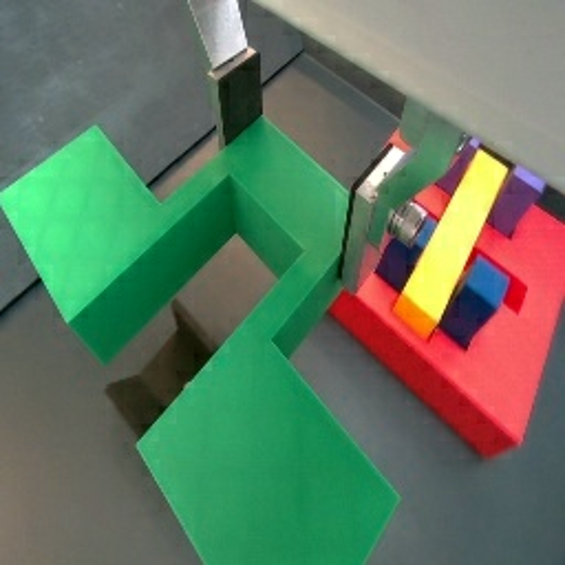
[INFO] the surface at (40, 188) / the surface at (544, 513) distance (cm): 44.3
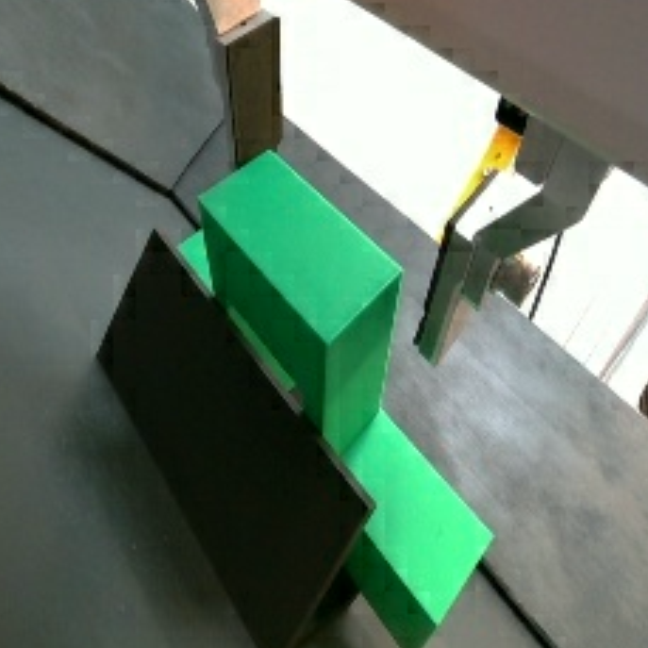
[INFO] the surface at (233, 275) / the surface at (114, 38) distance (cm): 41.4
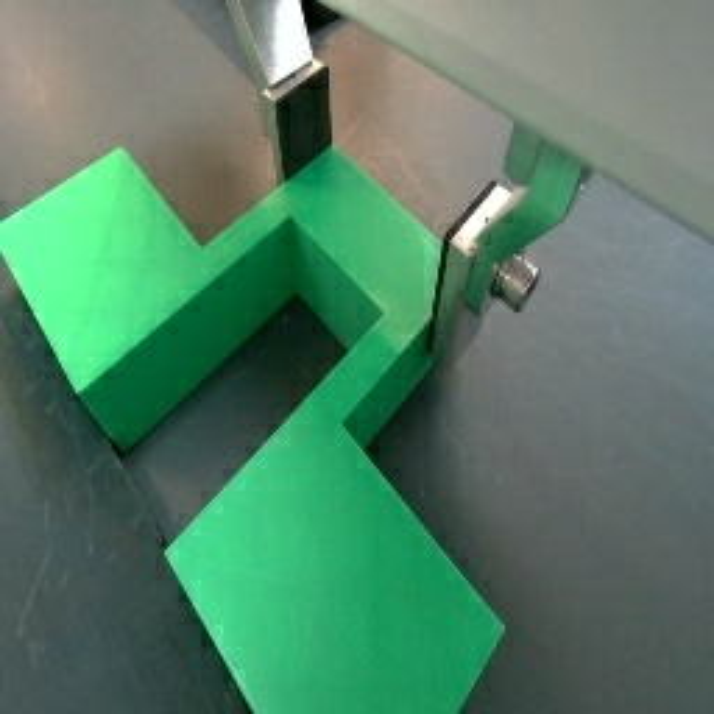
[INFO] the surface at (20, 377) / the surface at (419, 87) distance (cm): 19.2
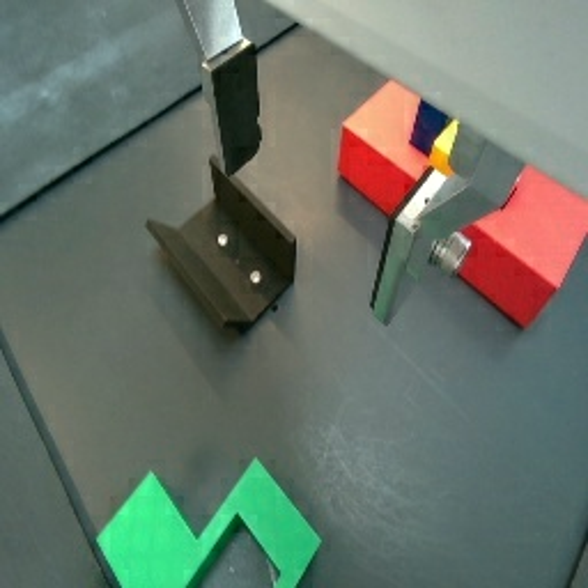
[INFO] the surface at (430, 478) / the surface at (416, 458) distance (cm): 1.5
